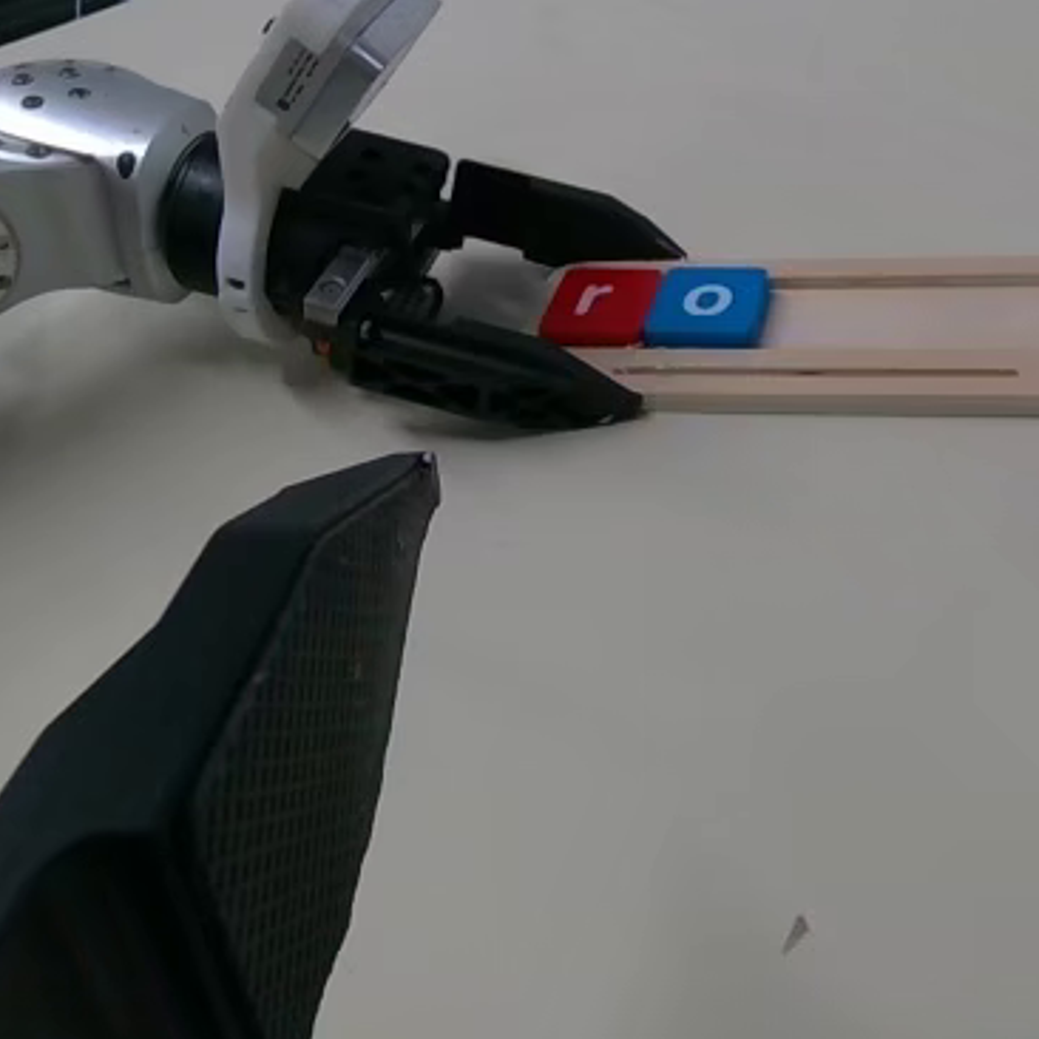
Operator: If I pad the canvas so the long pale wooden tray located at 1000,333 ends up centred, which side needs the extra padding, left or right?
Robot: Right
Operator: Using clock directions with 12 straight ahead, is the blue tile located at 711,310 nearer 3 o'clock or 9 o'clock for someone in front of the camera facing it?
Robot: 9 o'clock
